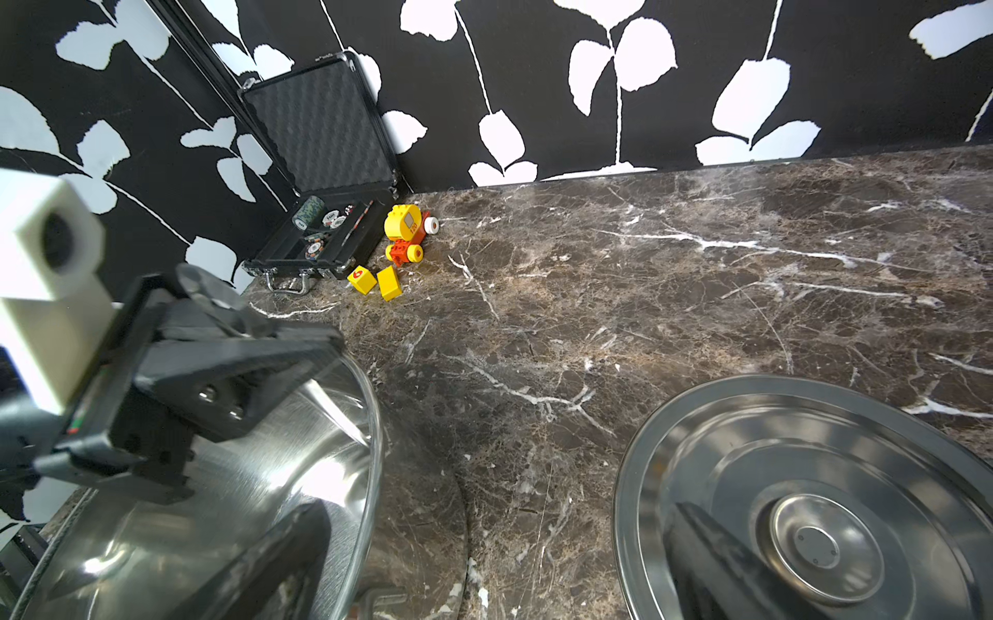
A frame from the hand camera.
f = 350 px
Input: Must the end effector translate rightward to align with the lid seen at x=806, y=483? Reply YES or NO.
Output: YES.
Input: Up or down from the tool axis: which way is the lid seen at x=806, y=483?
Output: Down.
